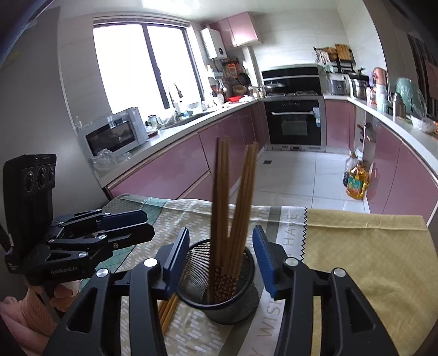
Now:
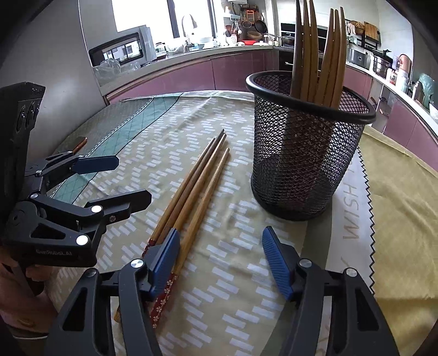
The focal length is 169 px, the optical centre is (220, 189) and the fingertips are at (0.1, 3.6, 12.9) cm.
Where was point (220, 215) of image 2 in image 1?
[182, 319]
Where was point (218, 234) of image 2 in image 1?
[181, 329]
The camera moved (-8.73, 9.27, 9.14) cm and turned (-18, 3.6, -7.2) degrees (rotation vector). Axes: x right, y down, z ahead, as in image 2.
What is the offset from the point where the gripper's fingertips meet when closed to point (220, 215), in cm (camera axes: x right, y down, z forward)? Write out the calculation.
In image 1: (182, 319)
Lens distortion: too large to triangulate
Depth ~ 14.0 cm
Right of the camera = (x - centre x) * depth / focal length = (220 - 220) * 14.0 / 169 = 0.0 cm
Down from the camera = (y - centre y) * depth / focal length = (215 - 189) * 14.0 / 169 = 2.2 cm
From the fingertips = (right, down, depth) - fingertips = (0.0, 2.2, 14.0) - (0.1, 3.6, 12.9) = (-0.1, -1.4, 1.1) cm
Would closing now pinch that exact spot? maybe
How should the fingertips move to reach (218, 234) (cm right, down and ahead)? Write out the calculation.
In image 1: (181, 329)
Lens distortion: too large to triangulate
Depth ~ 12.9 cm
Right of the camera = (x - centre x) * depth / focal length = (218 - 220) * 12.9 / 169 = -0.2 cm
Down from the camera = (y - centre y) * depth / focal length = (234 - 189) * 12.9 / 169 = 3.4 cm
From the fingertips = (right, down, depth) - fingertips = (-0.2, 3.4, 12.9) - (0.1, 3.6, 12.9) = (-0.3, -0.2, 0.0) cm
Would closing now pinch that exact spot? yes
